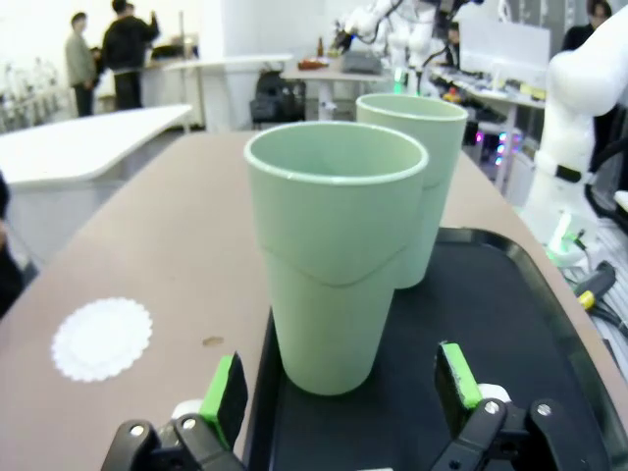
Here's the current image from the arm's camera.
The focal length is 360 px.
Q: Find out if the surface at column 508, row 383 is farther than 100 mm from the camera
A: yes
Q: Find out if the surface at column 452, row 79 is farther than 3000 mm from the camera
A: no
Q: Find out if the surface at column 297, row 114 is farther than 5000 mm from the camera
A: no
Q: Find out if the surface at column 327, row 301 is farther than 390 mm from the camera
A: no
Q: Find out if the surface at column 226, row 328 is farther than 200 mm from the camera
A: yes
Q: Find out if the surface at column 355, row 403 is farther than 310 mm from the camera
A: no
